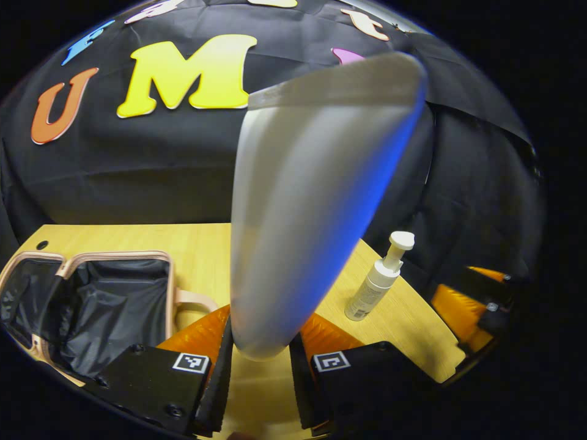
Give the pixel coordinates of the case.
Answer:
(107,305)

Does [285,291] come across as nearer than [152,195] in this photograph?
Yes

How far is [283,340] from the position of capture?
0.087 meters

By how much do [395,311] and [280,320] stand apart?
1.143 ft

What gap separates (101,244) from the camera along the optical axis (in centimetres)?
30.3

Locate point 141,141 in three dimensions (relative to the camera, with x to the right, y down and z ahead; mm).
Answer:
(-351, -221, 325)

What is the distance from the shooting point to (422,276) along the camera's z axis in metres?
0.668

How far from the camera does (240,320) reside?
0.267 feet

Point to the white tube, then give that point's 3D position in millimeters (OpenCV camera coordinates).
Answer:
[301, 202], at (2, -5, 47)

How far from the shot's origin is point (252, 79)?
35.3cm

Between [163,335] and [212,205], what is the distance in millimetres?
389

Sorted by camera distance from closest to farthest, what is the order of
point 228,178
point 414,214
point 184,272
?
point 184,272 → point 228,178 → point 414,214

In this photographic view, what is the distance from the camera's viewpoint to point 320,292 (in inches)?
2.58

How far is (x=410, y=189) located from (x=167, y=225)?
80.8 centimetres

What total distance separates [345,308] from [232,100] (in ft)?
1.793

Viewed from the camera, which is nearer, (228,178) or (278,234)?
(278,234)

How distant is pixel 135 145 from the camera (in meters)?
0.323

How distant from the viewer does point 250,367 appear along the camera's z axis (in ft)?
0.567

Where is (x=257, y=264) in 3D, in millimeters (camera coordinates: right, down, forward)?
(-11, 17, 62)
